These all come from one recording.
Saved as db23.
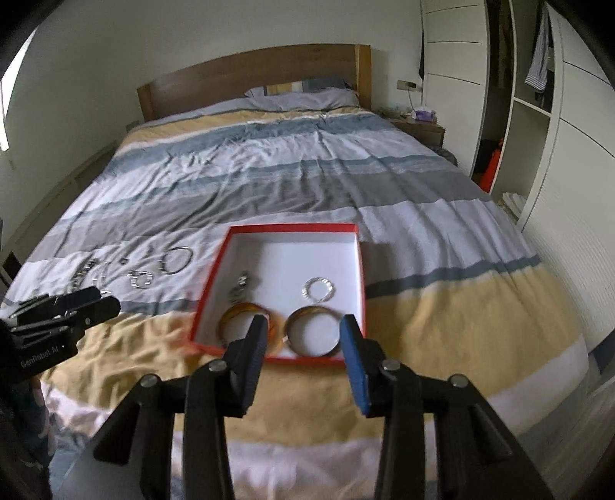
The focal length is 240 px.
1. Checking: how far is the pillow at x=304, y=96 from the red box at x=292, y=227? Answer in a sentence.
Measured in 3D, the distance from the pillow at x=304, y=96 to the red box at x=292, y=227 is 134.1 cm.
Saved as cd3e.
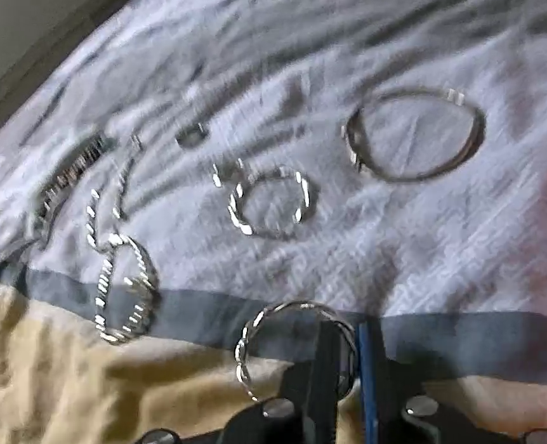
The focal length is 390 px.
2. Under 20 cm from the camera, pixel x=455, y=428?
Yes.
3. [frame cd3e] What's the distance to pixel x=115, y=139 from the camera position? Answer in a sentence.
As far as I can tell, pixel x=115, y=139 is 32.0 cm from the camera.
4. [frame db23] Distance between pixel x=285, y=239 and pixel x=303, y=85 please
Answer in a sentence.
From pixel x=285, y=239 to pixel x=303, y=85 it is 151.0 cm.
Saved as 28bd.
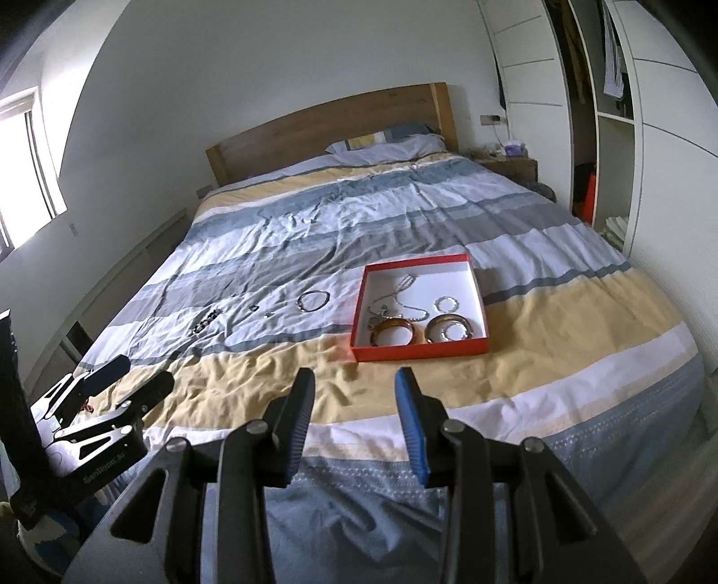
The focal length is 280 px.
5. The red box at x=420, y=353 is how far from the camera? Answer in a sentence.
The z-distance from the camera to the red box at x=420, y=353 is 38.6 cm.
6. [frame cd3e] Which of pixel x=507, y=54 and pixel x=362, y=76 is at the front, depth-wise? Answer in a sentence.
Measured from the camera, the closer of pixel x=507, y=54 and pixel x=362, y=76 is pixel x=507, y=54.
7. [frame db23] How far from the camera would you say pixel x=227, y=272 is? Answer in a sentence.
The distance between the lens and pixel x=227, y=272 is 35.6 cm.
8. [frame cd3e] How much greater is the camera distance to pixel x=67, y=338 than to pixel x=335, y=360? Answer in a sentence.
The distance from the camera to pixel x=67, y=338 exceeds that to pixel x=335, y=360 by 9.8 cm.
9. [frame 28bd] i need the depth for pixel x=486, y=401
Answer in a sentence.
Pixel x=486, y=401 sits 30.2 cm from the camera.
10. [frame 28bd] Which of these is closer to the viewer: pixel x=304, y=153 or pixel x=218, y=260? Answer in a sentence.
When pixel x=304, y=153 and pixel x=218, y=260 are compared by distance to the camera, the closer is pixel x=218, y=260.
